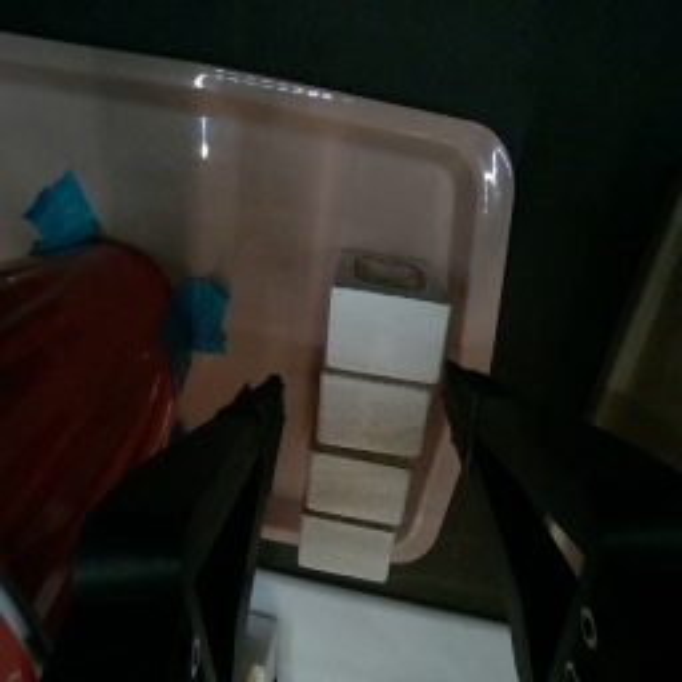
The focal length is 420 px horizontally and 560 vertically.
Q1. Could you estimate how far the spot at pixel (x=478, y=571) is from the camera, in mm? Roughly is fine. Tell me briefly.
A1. 206 mm, roughly.

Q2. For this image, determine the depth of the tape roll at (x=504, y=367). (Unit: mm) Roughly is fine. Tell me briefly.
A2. I can't spot any tape roll.

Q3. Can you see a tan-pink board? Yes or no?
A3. yes

